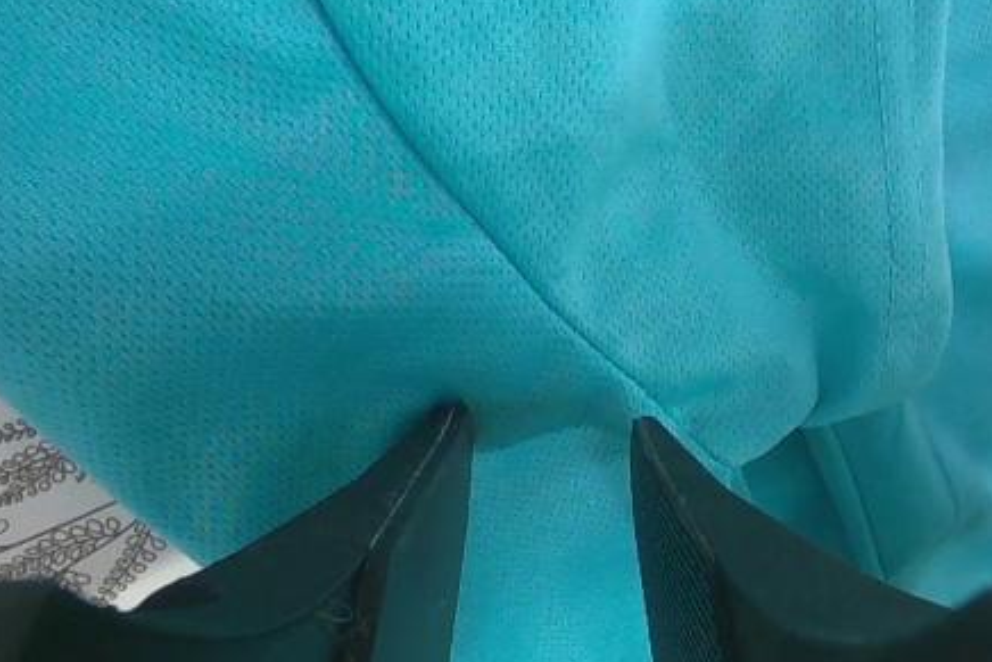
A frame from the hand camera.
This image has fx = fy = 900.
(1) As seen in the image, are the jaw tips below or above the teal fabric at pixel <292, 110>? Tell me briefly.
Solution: In the image, the jaw tips are below the teal fabric at pixel <292, 110>.
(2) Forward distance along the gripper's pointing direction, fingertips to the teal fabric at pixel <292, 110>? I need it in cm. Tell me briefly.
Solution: Roughly 1.4cm.
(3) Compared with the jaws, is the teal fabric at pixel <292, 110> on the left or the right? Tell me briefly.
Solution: Left, no doubt.
